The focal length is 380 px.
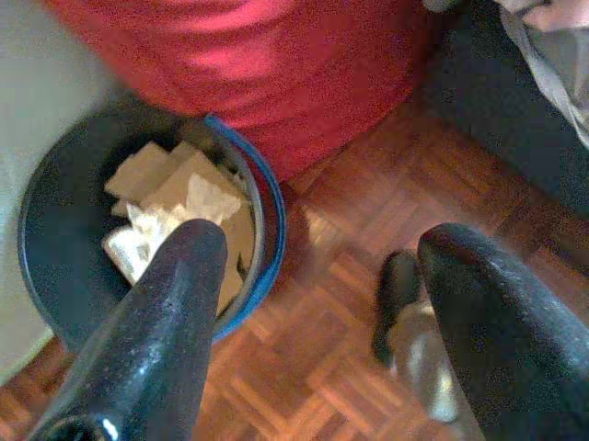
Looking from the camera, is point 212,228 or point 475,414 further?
point 212,228

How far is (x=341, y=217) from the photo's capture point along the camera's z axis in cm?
65.9

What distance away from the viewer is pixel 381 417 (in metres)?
0.618

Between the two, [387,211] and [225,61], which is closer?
[225,61]

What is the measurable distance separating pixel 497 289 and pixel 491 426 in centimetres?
2.6

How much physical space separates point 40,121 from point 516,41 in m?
0.504

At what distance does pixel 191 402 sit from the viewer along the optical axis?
69 mm

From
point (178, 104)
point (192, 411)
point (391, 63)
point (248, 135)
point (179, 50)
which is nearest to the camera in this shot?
point (192, 411)

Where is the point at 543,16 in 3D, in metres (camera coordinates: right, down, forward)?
(0.199, -0.165, 0.292)

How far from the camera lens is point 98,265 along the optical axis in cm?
53.1

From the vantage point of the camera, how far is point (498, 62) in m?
0.419

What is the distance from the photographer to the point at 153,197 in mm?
514

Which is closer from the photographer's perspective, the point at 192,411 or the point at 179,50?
the point at 192,411

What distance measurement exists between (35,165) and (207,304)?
43.3cm

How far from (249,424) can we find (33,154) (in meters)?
0.533

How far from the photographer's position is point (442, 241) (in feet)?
0.300

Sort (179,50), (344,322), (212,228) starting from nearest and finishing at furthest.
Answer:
(212,228)
(179,50)
(344,322)

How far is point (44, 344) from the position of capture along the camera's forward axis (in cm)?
65.3

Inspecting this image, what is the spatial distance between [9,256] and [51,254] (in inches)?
1.70

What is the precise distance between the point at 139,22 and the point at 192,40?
0.038m

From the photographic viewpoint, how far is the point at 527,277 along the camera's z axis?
0.071 meters

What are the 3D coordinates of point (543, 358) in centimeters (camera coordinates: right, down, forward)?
(3.9, 2.2, 5.8)

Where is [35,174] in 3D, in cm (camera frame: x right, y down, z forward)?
(-29.2, -5.3, 40.9)
